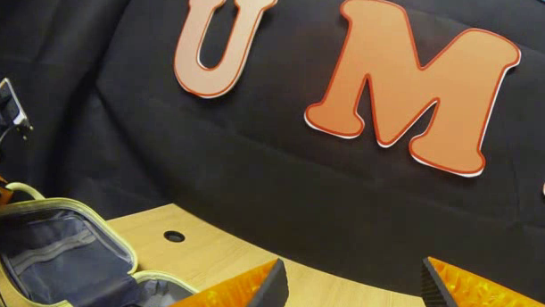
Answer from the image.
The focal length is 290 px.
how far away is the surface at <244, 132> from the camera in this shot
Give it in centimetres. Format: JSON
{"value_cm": 64.9}
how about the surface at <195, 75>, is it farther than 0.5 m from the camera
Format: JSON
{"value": true}
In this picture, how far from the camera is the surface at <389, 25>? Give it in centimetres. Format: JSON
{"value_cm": 47.0}
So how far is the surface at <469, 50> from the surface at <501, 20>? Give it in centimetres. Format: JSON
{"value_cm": 11.6}
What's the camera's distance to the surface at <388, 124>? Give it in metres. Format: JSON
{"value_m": 0.491}
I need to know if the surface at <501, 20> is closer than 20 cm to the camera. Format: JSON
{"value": false}
